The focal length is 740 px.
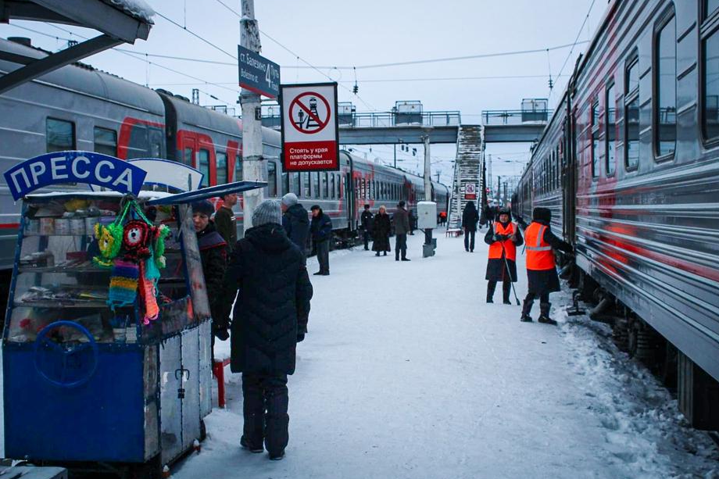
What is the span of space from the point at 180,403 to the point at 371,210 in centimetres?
2690

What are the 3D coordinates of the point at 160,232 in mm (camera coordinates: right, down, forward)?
(-1150, -41, 4286)

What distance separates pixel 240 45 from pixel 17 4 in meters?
3.68

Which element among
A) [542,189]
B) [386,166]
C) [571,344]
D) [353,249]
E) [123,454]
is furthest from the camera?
[386,166]

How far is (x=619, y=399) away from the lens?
6049 mm

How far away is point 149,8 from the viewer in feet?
13.3

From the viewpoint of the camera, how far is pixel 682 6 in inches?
169

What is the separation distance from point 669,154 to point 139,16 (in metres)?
3.26

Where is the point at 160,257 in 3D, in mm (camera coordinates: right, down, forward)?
(-1162, 105, 4332)

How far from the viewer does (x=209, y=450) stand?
4963 mm

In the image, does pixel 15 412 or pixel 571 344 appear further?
pixel 571 344

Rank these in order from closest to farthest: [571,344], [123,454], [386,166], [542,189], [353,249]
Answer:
[123,454] < [571,344] < [542,189] < [353,249] < [386,166]

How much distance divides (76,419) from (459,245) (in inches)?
935

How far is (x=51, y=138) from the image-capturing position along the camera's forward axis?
9311 millimetres

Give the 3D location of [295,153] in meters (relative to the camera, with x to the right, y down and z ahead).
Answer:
(-0.78, -1.05, 9.06)

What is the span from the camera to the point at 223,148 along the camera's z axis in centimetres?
1465

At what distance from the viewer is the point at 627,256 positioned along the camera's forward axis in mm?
6195

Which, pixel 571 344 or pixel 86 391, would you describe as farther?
pixel 571 344

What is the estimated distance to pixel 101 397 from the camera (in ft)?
13.4

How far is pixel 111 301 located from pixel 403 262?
51.2ft

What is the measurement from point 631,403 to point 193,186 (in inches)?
152

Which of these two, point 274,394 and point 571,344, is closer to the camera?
point 274,394

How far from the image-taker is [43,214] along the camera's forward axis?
431cm
